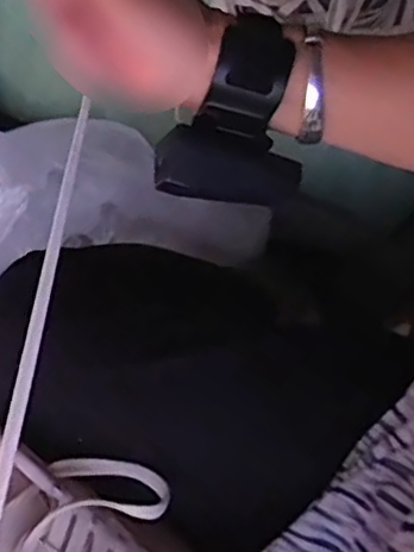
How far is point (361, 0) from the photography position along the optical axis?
559mm

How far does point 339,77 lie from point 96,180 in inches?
7.61

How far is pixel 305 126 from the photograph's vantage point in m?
0.368

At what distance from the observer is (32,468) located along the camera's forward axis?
0.385 meters

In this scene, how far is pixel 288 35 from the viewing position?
0.352 m

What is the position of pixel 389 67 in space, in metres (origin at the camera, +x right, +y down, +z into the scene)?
(0.088, -0.101, 0.349)

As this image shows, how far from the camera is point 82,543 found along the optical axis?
15.13 inches

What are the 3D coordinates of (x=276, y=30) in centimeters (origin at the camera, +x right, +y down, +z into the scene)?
(3.5, -12.2, 35.2)

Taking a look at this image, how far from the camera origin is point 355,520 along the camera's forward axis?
40.0 centimetres

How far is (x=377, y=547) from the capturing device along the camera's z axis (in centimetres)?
37.7

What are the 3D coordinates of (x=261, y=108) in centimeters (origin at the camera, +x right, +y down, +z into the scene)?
(2.7, -8.4, 36.0)

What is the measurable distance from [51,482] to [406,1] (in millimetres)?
442

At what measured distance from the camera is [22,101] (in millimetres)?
700

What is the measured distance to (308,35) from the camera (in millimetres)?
351

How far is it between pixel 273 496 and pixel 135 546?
0.085 m
